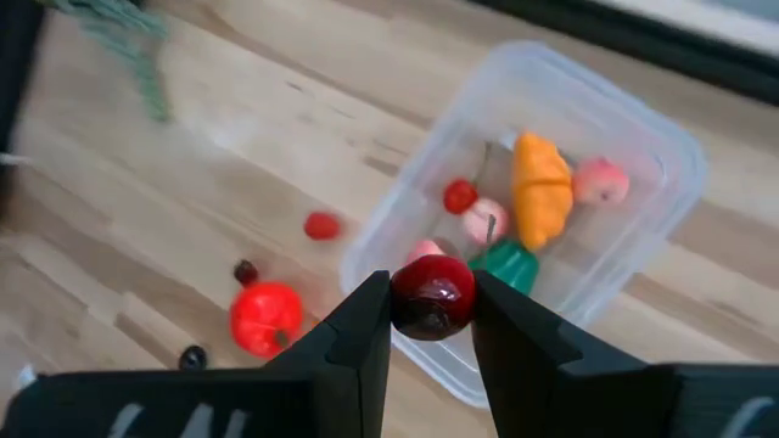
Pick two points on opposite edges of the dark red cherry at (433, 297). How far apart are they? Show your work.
Real span ≈ 2.2 cm
Edge pixels: (433, 254), (433, 341)
Span in the image = 341 − 254 = 87 px
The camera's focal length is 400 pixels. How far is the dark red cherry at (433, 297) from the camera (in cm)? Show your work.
Depth = focal length × real span / span in the image = 400 × 2.2 / 87 = 10.1 cm
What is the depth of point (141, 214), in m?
0.390
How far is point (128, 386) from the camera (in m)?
0.035
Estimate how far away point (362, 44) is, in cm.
31.5
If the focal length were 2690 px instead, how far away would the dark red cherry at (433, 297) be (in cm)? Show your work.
Depth = focal length × real span / span in the image = 2690 × 2.2 / 87 = 68.0 cm
